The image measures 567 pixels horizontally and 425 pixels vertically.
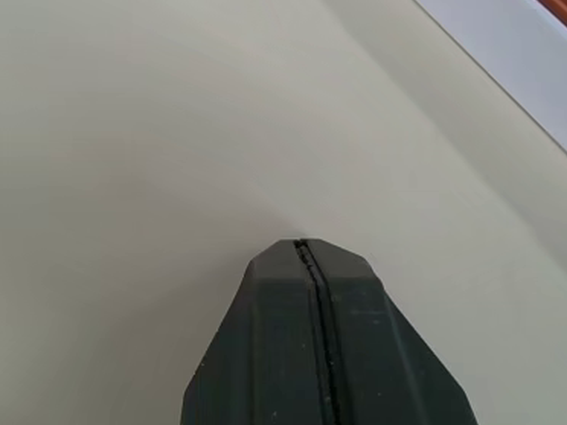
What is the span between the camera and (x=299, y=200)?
11.2 cm

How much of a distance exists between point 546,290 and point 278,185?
57mm

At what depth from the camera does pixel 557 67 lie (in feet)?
0.414

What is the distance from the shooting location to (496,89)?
13.8 centimetres

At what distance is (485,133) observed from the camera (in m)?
0.135

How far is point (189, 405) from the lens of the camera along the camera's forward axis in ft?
0.212

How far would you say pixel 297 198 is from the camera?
11.3cm

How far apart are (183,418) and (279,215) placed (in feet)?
0.168

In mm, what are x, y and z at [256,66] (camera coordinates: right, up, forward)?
(-6, 31, 128)

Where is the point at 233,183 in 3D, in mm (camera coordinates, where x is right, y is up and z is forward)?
(-9, 5, 111)

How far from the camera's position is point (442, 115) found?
0.443ft

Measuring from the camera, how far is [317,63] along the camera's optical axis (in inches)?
5.25

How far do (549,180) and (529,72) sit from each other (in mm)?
24

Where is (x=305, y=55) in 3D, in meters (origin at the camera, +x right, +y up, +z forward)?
(0.005, 0.035, 0.133)

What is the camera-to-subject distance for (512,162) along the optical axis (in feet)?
0.436

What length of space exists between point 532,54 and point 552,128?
0.017 m

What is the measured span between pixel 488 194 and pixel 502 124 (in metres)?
0.019
